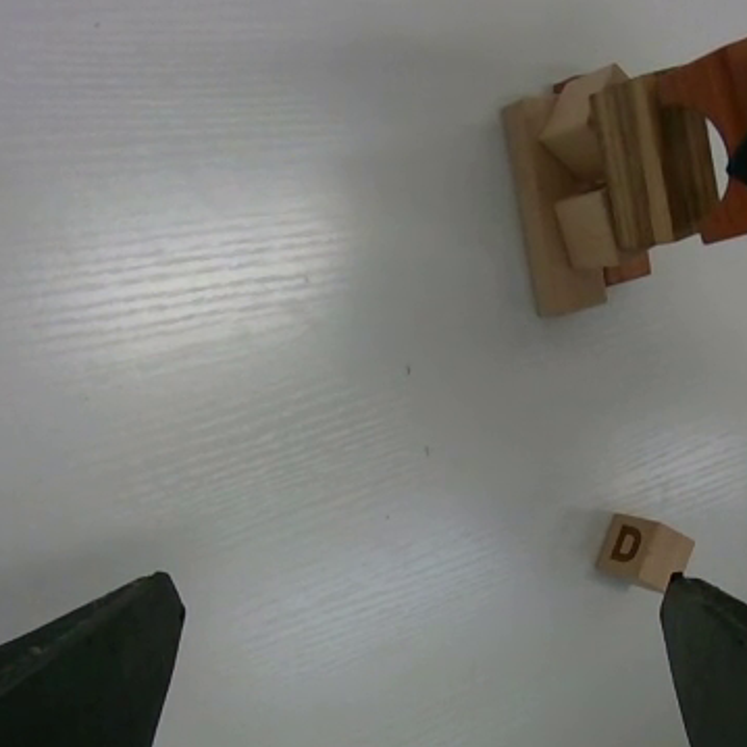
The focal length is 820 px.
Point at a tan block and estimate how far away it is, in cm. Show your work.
Location: (646, 552)
Edge pixels: (606, 539), (684, 566)
Size in the image = √((684 − 606)² + (566 − 539)²) = 83 px
Real size ≈ 4.0 cm
Distance = focal length × real size ÷ size in the image = 820 × 4.0 ÷ 83 = 39.5 cm
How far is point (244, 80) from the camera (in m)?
0.28
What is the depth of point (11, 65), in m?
0.24
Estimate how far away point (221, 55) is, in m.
0.28
